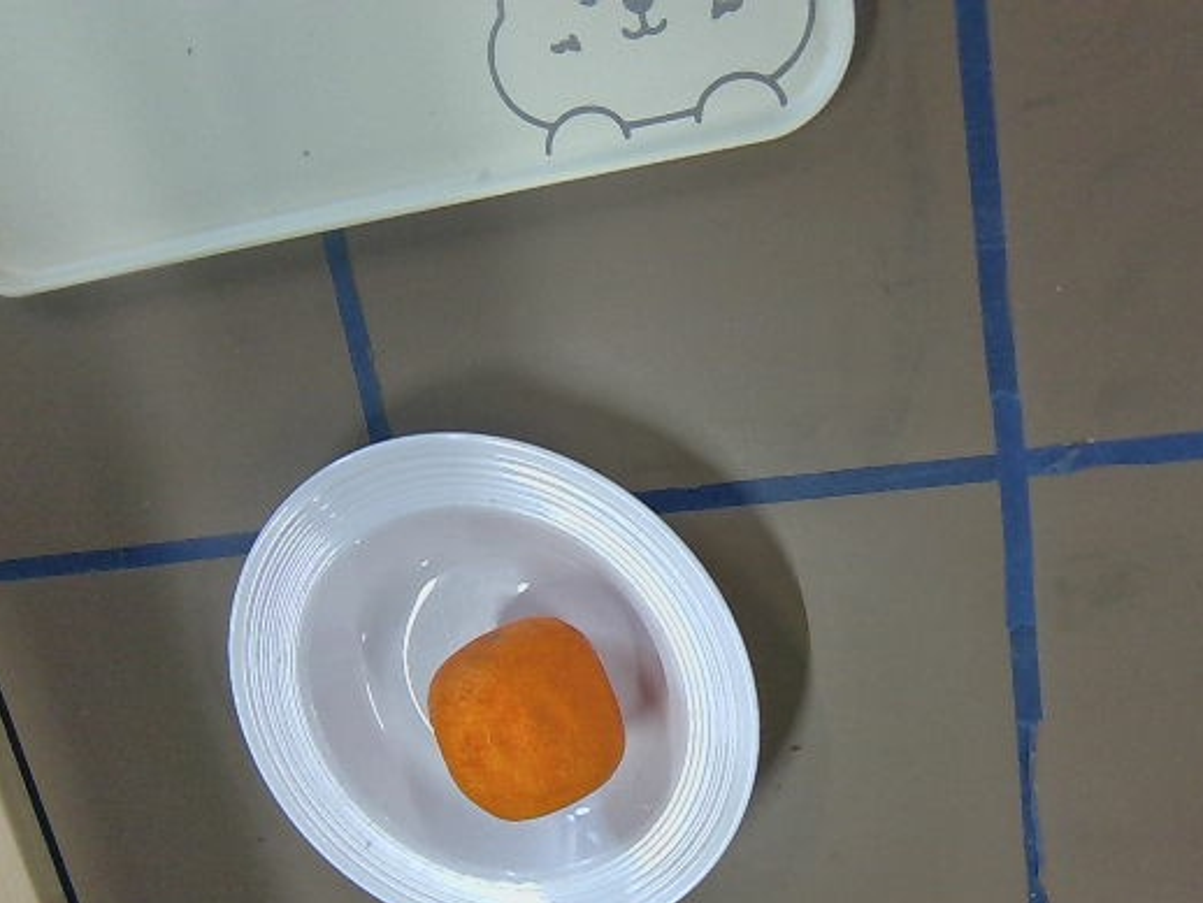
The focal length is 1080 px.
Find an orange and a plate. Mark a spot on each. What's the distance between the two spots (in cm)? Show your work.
Orange: at (526, 713), depth ≈ 38.8 cm
Plate: at (433, 539), depth ≈ 42.6 cm
Difference in the image plane ≈ 7.6 cm
Depth difference = 42.6 - 38.8 = 3.8 cm
Straight-line distance = sqrt(difference in the image plane^2 + depth difference^2) = sqrt(7.6^2 + 3.8^2) = 8.5 cm
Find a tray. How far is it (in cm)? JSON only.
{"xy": [142, 133], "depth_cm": 41.6}
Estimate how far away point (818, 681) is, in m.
0.433
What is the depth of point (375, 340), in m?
0.426
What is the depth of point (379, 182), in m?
0.402
